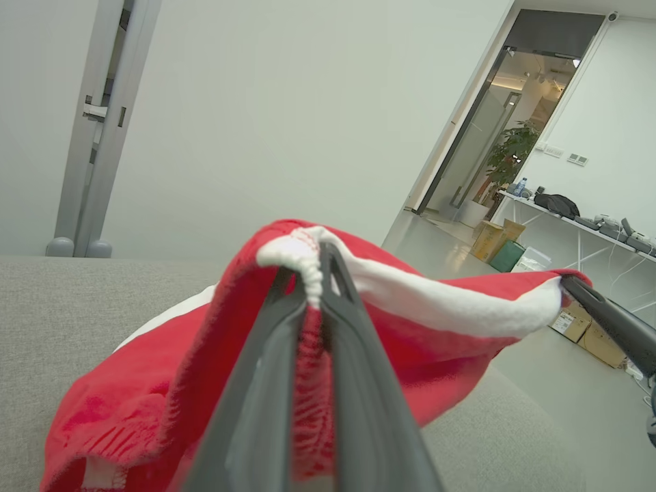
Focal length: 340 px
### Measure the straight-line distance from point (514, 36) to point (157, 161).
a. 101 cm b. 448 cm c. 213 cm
b

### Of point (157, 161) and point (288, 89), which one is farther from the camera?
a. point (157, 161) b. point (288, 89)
b

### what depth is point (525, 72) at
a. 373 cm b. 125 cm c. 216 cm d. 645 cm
a

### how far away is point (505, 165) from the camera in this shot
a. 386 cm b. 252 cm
a

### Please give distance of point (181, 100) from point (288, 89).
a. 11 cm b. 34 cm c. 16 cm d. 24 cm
d

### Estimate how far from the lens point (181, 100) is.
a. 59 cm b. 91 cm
a

